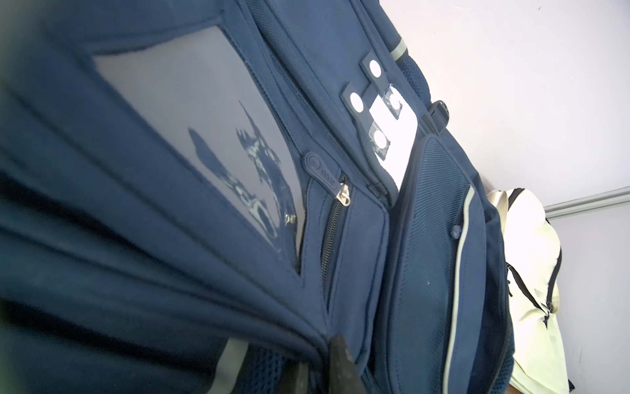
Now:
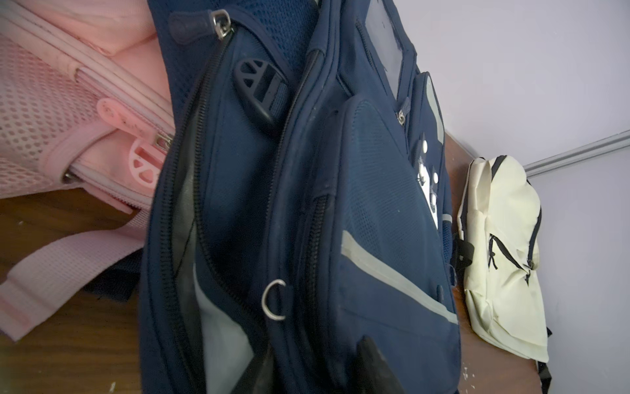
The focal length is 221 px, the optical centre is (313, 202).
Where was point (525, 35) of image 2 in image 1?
[544, 76]
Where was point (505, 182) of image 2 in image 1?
[523, 215]
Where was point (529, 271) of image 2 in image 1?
[547, 312]
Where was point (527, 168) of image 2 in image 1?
[545, 209]
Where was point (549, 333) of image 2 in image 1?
[572, 386]
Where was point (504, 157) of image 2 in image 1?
[521, 189]
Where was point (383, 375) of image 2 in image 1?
on the gripper
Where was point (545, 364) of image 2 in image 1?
out of view
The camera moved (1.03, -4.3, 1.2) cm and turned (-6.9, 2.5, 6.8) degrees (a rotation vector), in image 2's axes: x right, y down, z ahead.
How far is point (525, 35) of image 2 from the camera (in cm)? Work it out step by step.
In image 1: (544, 76)
Lens distortion: small, but non-square pixels can throw off triangulation
Estimated depth ≈ 37.4 cm
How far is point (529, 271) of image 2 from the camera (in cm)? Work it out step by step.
In image 1: (547, 312)
Lens distortion: small, but non-square pixels can throw off triangulation
Estimated depth ≈ 50.6 cm
